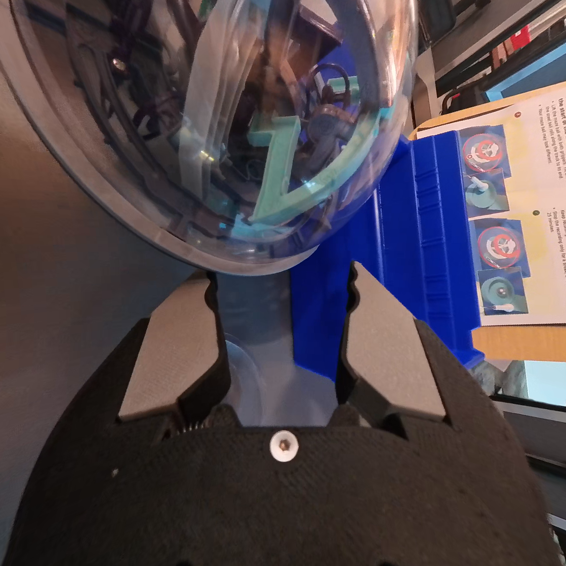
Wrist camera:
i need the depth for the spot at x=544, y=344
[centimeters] 28.4 cm.
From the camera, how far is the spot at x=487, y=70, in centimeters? Maybe 193.7 cm.
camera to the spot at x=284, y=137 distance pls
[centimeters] The depth is 7.5 cm.
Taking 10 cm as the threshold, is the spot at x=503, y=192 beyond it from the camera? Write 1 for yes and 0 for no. 1
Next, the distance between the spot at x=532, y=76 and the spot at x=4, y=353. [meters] About 0.894 m apart.
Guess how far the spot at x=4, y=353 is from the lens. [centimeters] Approximately 11.7 cm.
